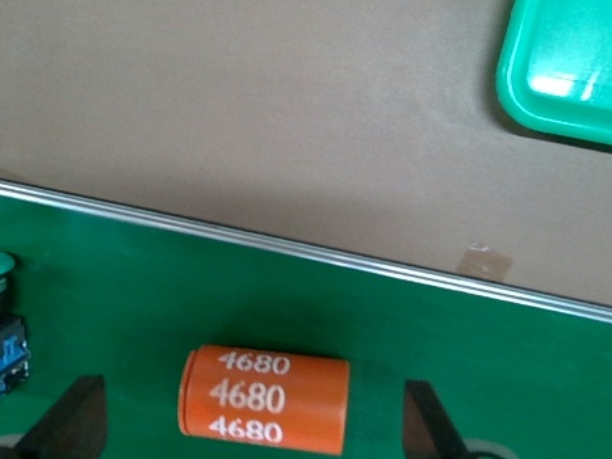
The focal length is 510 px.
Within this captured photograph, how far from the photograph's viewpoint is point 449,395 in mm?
270

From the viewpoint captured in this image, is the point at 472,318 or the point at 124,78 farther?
the point at 124,78

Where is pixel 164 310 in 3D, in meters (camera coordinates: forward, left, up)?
(0.278, 0.077, -0.044)

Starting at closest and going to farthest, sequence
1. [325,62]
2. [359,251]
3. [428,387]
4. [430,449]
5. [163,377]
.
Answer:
[430,449] < [428,387] < [163,377] < [325,62] < [359,251]

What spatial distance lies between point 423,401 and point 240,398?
0.409 ft

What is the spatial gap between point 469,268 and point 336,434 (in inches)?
5.72

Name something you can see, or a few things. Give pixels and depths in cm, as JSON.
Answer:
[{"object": "orange cylinder", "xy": [264, 400], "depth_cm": 23.9}]

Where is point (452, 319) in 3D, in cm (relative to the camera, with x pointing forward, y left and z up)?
(26.2, -7.4, -4.6)

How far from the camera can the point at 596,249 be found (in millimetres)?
317

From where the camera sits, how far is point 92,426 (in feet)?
0.47

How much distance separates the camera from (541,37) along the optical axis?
29.7cm

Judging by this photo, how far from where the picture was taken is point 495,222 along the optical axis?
320 mm

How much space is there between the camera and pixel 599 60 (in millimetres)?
296

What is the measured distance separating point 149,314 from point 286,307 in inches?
3.03

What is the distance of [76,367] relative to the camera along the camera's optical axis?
29.0 centimetres

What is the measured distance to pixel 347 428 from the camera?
27.9 cm

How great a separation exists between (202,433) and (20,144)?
0.23 meters

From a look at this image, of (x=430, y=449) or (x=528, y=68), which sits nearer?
(x=430, y=449)
